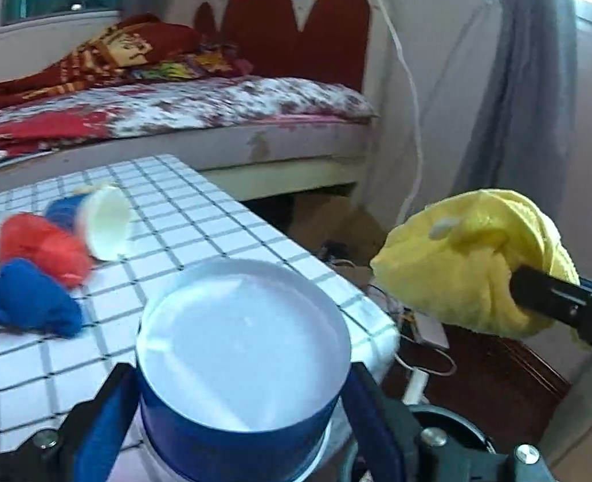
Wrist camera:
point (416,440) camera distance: 7.1 cm
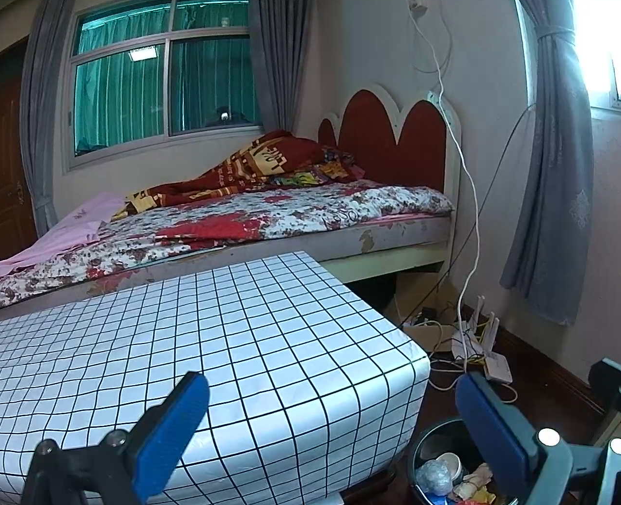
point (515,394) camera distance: 73.3 cm
